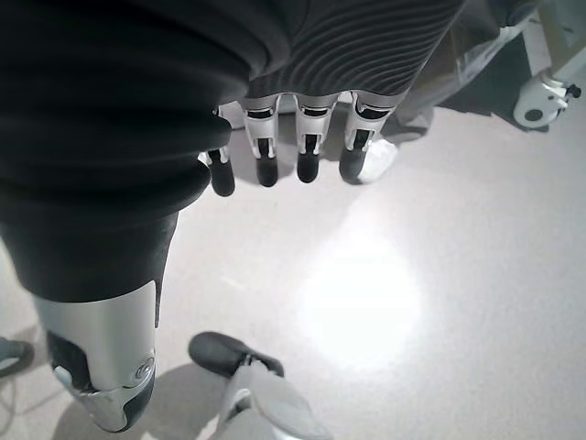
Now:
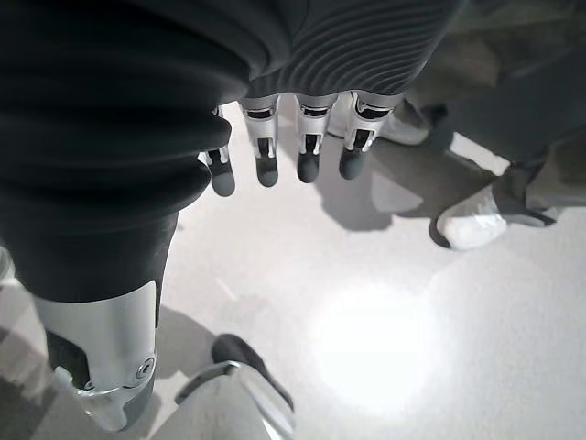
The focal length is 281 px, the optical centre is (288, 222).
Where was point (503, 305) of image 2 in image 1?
[425, 205]
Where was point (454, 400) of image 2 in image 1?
[417, 296]
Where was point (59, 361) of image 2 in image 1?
on the gripper
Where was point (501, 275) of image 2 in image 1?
[414, 182]
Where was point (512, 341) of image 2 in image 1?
[442, 230]
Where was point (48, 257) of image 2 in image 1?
on the gripper
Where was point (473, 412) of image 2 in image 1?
[436, 298]
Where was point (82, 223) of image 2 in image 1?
on the gripper
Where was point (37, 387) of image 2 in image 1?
out of view
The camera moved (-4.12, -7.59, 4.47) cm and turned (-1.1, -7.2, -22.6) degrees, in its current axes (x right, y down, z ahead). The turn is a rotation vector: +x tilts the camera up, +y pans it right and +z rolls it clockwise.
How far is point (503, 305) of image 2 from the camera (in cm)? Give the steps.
Match in image 1: (425, 205)
Lens distortion: small
Corrected for the turn = (425, 205) rotated by (1.1, 7.2, 22.6) degrees = (468, 263)
Disparity in y = 263 - 305 = -42 px
Pixels from centre = 263 - 222 = 41 px
Depth = (focal length * move down - pixels from centre * move ahead) / disparity = (281 * (-7.59) - 41 * 4.47) / (-42) = (-2132.79 - 183.27) / (-42) = -2316.06 / (-42) = 55.1 cm
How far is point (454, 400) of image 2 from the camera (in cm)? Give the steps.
Match in image 1: (417, 296)
Lens distortion: small
Corrected for the turn = (417, 296) rotated by (1.1, 7.2, 22.6) degrees = (420, 348)
Disparity in y = 348 - 400 = -52 px
Pixels from centre = 348 - 222 = 126 px
Depth = (focal length * move down - pixels from centre * move ahead) / disparity = (281 * (-7.59) - 126 * 4.47) / (-52) = (-2132.79 - 563.22) / (-52) = -2696.01 / (-52) = 51.8 cm
